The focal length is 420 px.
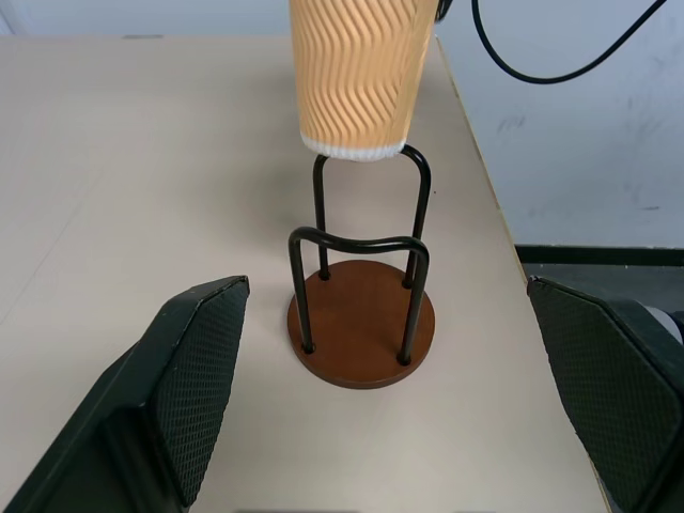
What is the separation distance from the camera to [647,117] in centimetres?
82.4

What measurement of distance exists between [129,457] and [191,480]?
0.016 metres

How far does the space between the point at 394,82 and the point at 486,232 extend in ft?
0.671

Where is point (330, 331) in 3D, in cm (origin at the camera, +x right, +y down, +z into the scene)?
(-0.8, 4.9, 27.9)

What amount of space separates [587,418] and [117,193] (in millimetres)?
406

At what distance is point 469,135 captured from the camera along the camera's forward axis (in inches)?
17.71

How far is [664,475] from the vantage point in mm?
62

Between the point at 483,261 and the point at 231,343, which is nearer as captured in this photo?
the point at 231,343

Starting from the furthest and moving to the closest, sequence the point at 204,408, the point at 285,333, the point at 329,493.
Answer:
1. the point at 285,333
2. the point at 329,493
3. the point at 204,408

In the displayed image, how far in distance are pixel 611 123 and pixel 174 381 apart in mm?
1002

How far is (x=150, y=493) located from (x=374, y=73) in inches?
6.59

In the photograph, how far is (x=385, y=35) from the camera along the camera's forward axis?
0.548ft

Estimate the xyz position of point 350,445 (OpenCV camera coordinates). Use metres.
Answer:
(0.004, 0.106, 0.237)

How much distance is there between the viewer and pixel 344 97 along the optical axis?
18.5cm

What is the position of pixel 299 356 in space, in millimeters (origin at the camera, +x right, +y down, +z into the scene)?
(-27, 63, 269)

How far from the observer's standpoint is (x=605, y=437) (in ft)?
0.242

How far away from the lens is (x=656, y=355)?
0.207ft

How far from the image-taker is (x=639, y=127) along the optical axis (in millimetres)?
840

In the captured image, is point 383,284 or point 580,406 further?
point 383,284

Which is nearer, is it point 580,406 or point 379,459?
point 580,406

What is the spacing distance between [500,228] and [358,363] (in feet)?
0.597

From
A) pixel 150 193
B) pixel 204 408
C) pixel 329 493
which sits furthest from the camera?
pixel 150 193

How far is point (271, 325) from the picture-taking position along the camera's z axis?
28.8 centimetres
